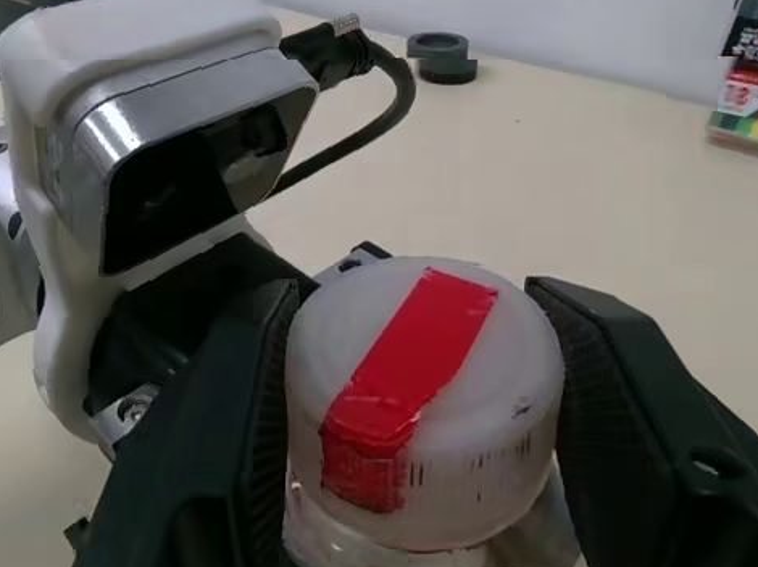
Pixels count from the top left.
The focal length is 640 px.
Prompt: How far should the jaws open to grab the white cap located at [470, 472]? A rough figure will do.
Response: 0.04 m.

